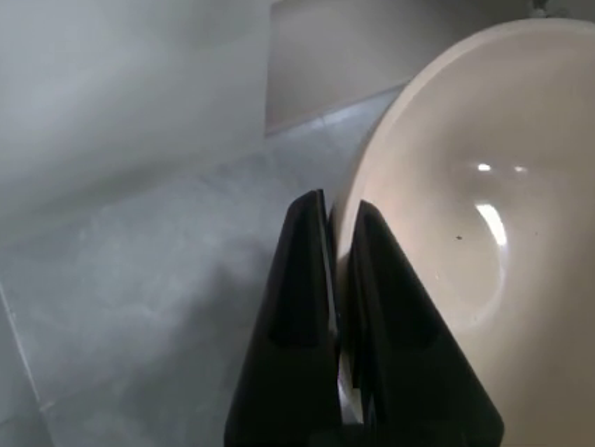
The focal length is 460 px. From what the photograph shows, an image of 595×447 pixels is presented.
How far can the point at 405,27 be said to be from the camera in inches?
25.09

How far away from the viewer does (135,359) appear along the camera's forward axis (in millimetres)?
660

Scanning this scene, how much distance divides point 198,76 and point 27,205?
0.252m

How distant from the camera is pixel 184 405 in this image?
66.3cm

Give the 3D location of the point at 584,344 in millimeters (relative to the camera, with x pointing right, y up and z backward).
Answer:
(102, -43, -159)

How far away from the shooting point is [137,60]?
1.006 feet

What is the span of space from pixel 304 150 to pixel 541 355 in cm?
59.1

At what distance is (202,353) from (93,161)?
0.349 meters

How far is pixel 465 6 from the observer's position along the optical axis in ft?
2.132

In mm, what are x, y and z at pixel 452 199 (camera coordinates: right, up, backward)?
(58, 9, -170)

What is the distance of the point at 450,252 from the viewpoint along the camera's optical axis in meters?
0.171

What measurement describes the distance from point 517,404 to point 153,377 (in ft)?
1.981

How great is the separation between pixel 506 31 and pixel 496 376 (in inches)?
4.59

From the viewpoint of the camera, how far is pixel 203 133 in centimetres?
49.2

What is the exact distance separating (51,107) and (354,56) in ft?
1.392

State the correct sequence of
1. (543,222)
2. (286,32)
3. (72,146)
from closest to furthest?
(543,222) → (72,146) → (286,32)

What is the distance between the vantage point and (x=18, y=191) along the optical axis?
0.430 m

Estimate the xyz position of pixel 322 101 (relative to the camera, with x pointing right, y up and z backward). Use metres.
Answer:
(0.034, 0.163, -0.612)

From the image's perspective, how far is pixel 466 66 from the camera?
0.126 meters

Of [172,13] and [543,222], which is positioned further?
[172,13]

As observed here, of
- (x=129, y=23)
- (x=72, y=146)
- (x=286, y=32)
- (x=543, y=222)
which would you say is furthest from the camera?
(x=286, y=32)

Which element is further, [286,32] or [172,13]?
[286,32]
